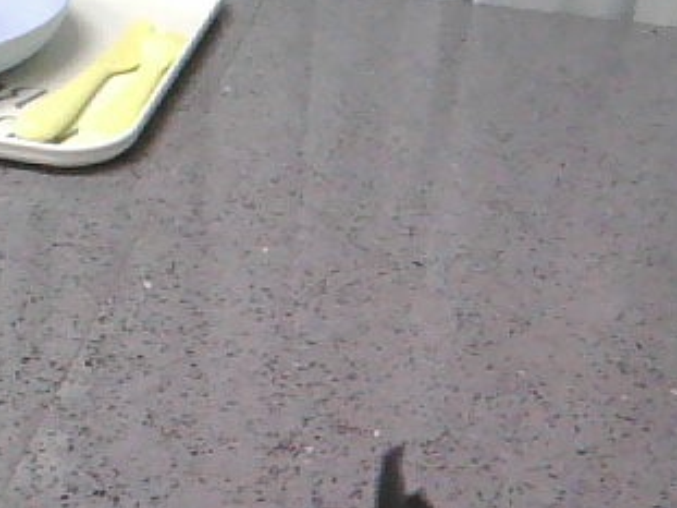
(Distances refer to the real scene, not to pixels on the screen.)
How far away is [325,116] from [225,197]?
0.355 feet

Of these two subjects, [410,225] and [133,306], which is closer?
[133,306]

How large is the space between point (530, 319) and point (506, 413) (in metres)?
0.064

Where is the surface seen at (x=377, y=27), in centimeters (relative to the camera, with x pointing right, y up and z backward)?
(2.6, 14.9, -71.4)

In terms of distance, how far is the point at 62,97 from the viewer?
558 millimetres

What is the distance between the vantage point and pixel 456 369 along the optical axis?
40.9 cm

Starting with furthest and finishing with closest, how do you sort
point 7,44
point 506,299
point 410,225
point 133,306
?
1. point 7,44
2. point 410,225
3. point 506,299
4. point 133,306

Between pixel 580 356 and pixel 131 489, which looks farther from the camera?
pixel 580 356

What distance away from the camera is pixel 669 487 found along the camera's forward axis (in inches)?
14.32

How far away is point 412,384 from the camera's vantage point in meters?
0.399

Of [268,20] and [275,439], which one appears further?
[268,20]

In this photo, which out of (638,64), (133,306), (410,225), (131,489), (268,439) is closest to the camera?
(131,489)

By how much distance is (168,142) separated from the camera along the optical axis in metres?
0.546

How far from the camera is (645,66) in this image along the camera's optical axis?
699 mm

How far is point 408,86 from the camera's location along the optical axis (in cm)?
63.8

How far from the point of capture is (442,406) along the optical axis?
0.389 m

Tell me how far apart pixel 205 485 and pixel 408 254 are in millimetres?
169

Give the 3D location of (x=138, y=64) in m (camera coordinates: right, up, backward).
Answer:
(-0.112, 0.106, -0.607)

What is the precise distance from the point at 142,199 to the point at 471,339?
16.9cm

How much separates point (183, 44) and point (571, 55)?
0.254m

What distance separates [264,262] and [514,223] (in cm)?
12.6

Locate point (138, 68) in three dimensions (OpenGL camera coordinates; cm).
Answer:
(-11.1, 10.3, -60.3)

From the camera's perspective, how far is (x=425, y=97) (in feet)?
2.051
